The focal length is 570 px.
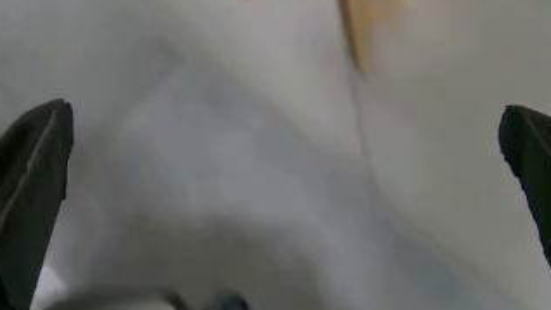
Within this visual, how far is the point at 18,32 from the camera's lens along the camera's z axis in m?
0.693

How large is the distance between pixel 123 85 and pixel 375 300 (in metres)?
0.493

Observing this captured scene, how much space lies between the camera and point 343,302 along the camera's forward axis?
778 mm

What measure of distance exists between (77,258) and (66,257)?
0.022 m

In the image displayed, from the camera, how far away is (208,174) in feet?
2.892

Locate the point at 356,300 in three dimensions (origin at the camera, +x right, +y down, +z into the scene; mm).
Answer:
(108, 196, 775)

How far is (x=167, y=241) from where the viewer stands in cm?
87.0

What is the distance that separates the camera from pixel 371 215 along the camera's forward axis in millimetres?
803

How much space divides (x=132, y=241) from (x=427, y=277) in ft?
1.454

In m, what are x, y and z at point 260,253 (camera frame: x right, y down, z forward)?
(-0.022, 0.143, 0.827)

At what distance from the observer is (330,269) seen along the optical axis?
79.5 centimetres

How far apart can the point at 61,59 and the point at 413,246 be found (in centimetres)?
54.4

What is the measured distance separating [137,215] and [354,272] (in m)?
0.350

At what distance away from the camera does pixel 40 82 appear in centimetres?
76.4

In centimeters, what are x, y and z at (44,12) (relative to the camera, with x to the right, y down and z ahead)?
(-29.6, -18.2, 70.5)

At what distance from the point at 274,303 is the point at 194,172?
23.6cm

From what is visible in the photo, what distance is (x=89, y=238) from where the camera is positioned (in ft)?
2.989

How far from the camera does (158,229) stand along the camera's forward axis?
88.0 cm
